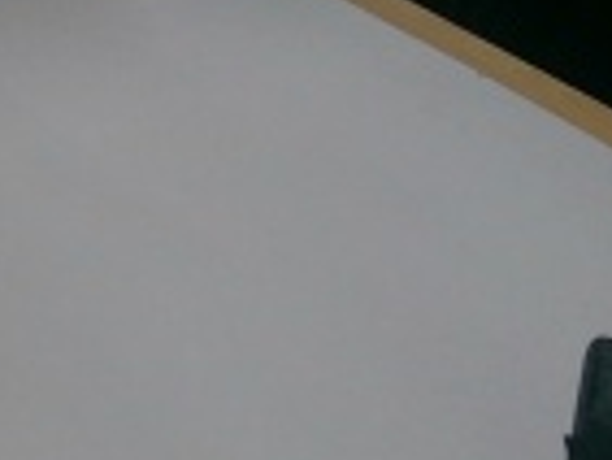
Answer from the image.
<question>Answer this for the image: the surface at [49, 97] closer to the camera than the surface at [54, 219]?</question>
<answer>no</answer>
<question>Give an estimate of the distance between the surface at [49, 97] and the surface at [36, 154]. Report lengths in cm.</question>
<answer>It comes to 3.9cm.</answer>
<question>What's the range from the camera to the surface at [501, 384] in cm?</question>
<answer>It's roughly 27.8cm from the lens.</answer>
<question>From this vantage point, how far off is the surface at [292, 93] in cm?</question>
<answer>39.2cm from the camera.</answer>
